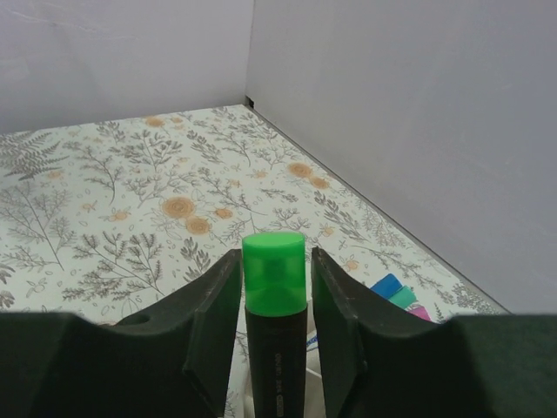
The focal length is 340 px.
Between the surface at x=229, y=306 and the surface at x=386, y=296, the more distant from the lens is the surface at x=386, y=296.
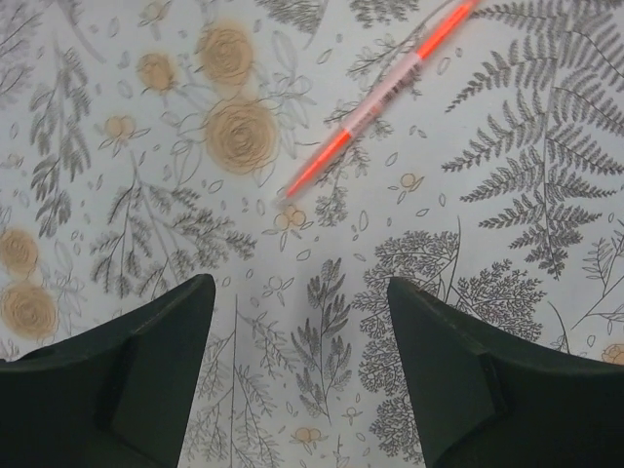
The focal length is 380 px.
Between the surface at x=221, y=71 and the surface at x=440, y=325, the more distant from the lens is the surface at x=221, y=71.
